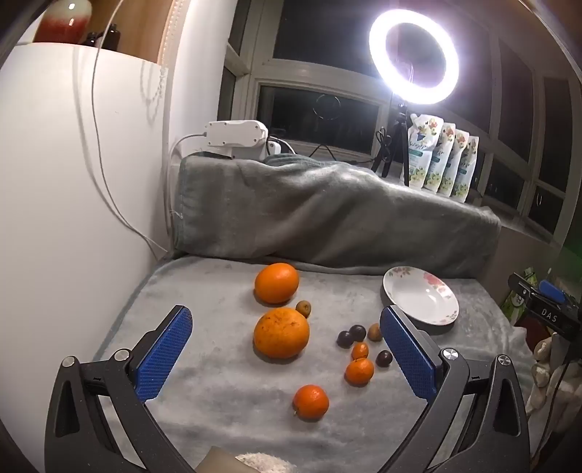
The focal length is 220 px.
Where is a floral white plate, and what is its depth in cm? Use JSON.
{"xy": [419, 293], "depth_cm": 41.0}
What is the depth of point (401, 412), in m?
0.192
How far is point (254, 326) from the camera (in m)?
0.311
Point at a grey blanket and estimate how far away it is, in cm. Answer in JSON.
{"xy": [332, 215], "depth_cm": 40.9}
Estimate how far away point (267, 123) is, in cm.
106.1
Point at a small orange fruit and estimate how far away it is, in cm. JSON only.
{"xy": [310, 401], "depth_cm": 18.9}
